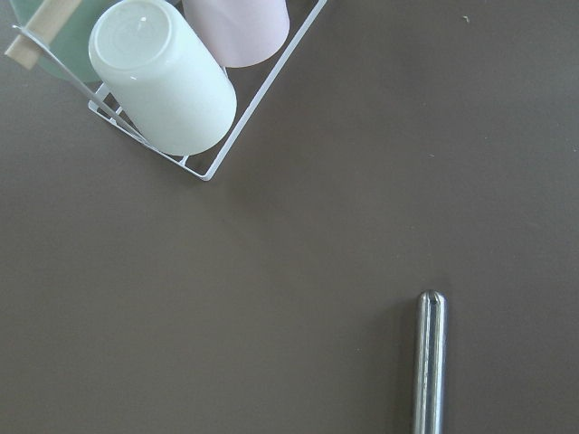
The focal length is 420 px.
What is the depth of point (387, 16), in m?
0.399
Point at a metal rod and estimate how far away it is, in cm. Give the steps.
Position in the image: (431, 314)
Edge pixels: (415, 361), (444, 363)
Apparent size = sqrt((444 - 415)^2 + (363 - 361)^2) = 29 px
Real size: about 2.2 cm
Distance from the camera = focal length * real size / apparent size = 420 * 2.2 / 29 = 31.9 cm
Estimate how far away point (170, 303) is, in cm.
36.8
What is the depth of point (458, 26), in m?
0.394
